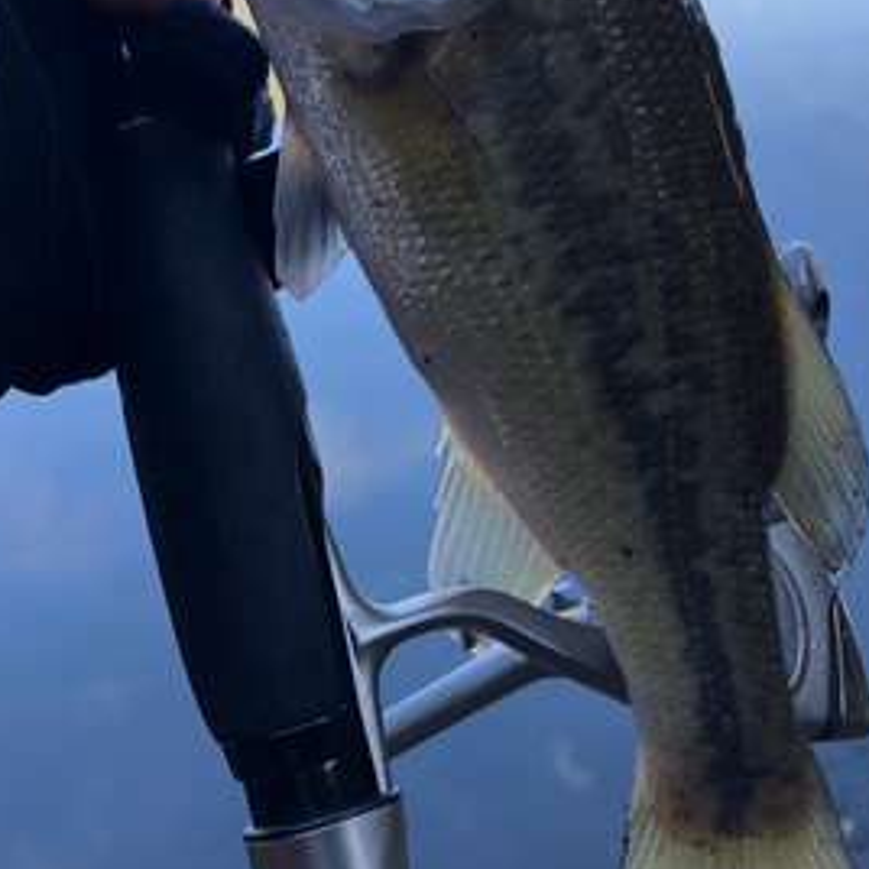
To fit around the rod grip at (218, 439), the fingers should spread 0.029 metres.
